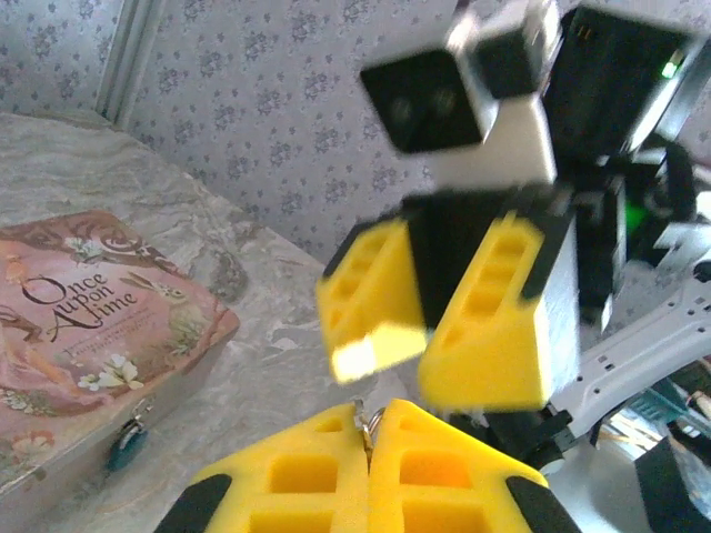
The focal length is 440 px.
### pixel (457, 76) or the pink box at (90, 322) nearer to camera
pixel (457, 76)

### The table at (254, 355) nearer to the lens than pixel (318, 150)? Yes or no?
Yes.

### If you stretched a string from the padlock at (129, 444) straight to the pink box at (90, 322), how long would it be? I need it in mm. Digits only.
91

### What's the depth to the padlock at (129, 444)? I need it in mm. Digits only.
302

